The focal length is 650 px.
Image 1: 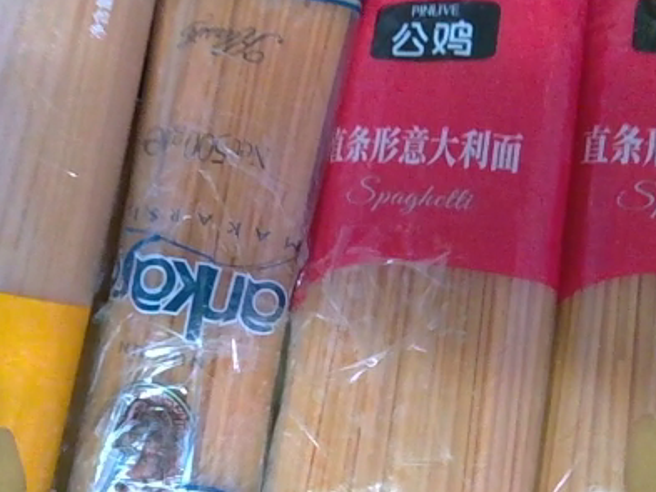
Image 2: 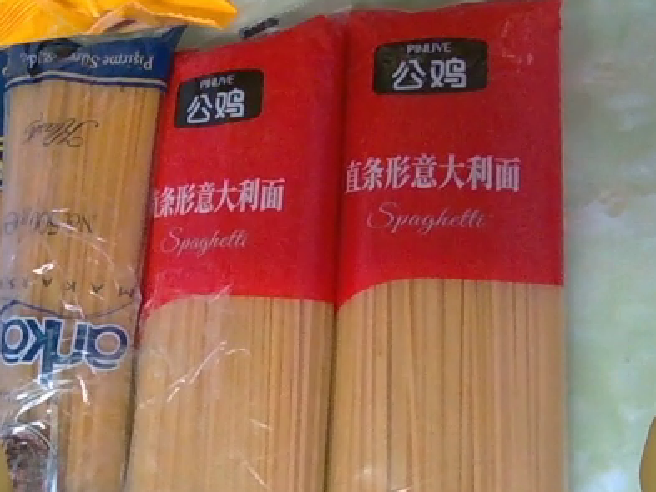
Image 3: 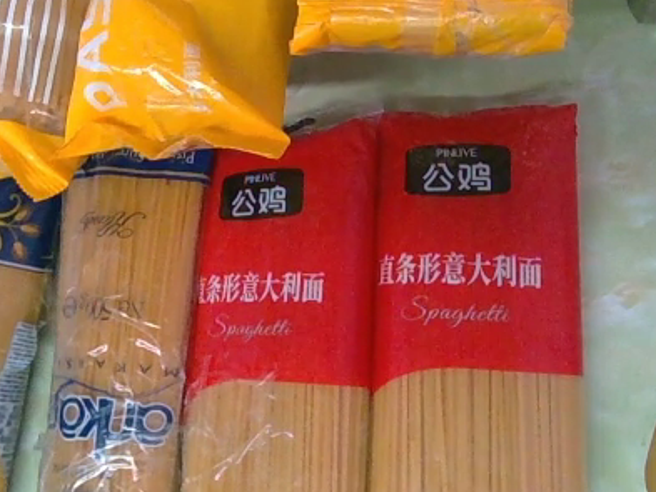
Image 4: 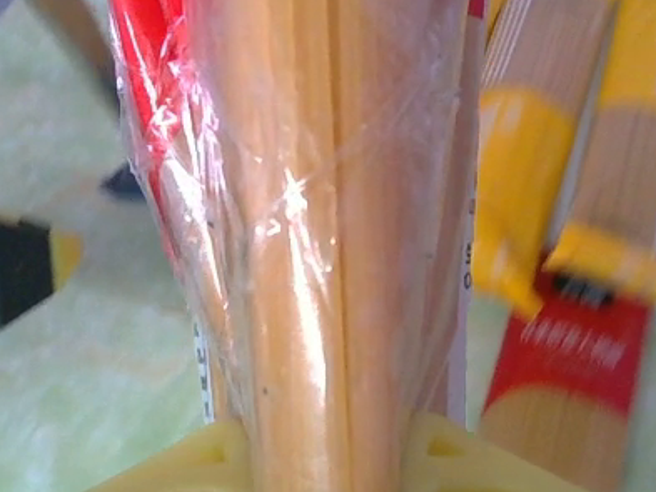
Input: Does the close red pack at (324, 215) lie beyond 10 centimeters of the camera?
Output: nope
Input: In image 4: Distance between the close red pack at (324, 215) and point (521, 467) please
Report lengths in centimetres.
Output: 4.1 centimeters
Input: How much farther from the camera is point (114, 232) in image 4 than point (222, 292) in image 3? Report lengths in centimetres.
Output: 29.5 centimeters
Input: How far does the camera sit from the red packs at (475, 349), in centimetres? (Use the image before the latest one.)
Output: 23.5 centimeters
